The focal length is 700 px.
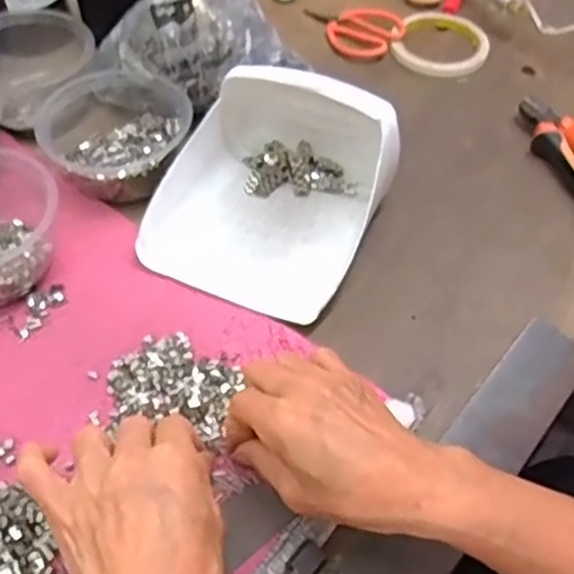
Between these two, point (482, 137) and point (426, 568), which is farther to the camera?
point (482, 137)

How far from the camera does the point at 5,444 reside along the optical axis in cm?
41.9

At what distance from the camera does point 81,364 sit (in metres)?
0.46

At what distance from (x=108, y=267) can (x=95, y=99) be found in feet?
0.67

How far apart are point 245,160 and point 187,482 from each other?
322mm

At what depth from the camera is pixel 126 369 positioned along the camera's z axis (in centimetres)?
44.8

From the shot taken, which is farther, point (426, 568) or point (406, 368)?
point (406, 368)

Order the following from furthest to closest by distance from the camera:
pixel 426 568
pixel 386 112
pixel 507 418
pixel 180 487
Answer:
1. pixel 386 112
2. pixel 507 418
3. pixel 426 568
4. pixel 180 487

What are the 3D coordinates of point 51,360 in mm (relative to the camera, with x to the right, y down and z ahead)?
(-154, 48, 460)

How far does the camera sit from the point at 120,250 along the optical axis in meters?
0.52

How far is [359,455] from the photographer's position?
339 millimetres

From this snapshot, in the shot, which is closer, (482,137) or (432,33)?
(482,137)

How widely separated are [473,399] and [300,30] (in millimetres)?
442

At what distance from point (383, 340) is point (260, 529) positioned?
0.520 ft

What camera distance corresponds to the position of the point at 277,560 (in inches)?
14.94

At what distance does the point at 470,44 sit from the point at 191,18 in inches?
12.06

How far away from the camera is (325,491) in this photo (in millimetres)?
345

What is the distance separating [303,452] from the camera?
0.34m

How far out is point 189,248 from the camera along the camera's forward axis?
0.52 metres

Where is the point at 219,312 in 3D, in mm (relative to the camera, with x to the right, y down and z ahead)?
(-47, 17, 484)

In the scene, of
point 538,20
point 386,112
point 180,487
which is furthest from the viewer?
point 538,20

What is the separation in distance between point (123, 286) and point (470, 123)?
35.6 cm

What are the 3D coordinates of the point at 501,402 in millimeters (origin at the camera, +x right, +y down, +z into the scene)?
(139, 75, 446)
